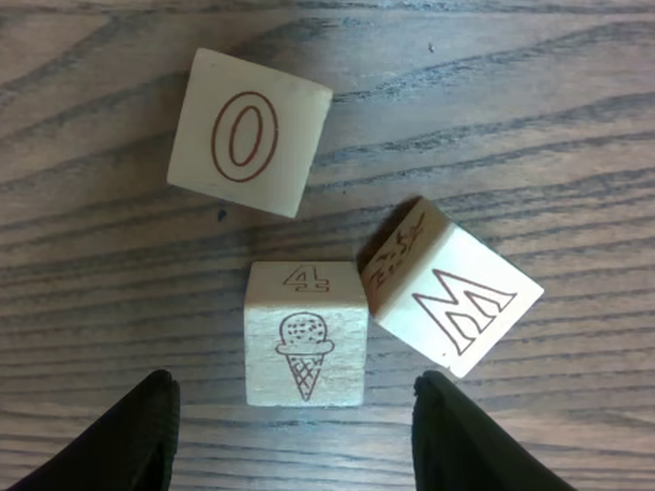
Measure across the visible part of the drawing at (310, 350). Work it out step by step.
True span ≈ 1.2 cm
Edges: (288, 363), (329, 341)
Span in the image = √((329 − 288)² + (363 − 341)²) = 47 px
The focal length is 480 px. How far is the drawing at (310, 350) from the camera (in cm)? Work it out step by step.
Depth = focal length × true span ÷ span in the image = 480 × 1.2 ÷ 47 = 12.3 cm
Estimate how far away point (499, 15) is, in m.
0.122
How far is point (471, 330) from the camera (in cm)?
11.5
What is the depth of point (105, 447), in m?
0.065
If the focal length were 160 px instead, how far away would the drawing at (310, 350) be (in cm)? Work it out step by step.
Depth = focal length × true span ÷ span in the image = 160 × 1.2 ÷ 47 = 4.1 cm
